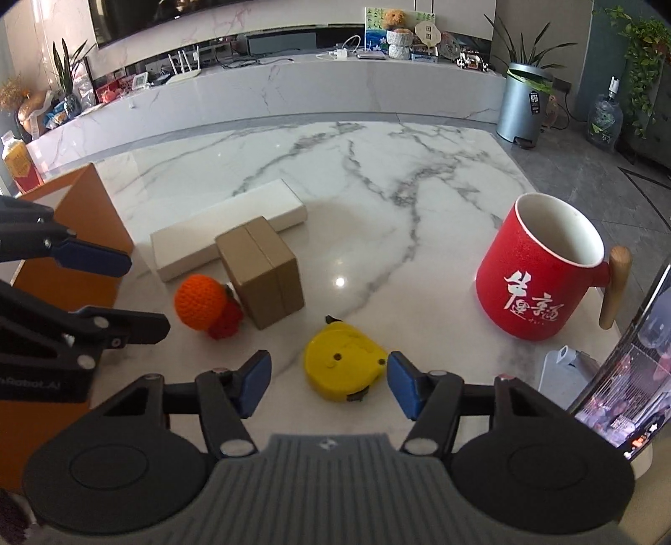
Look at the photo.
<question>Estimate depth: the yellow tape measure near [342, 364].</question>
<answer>Roughly 20.6cm.</answer>
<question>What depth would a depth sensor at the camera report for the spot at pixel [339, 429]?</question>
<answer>Roughly 19.7cm.</answer>
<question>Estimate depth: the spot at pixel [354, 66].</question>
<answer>Roughly 132.6cm.</answer>
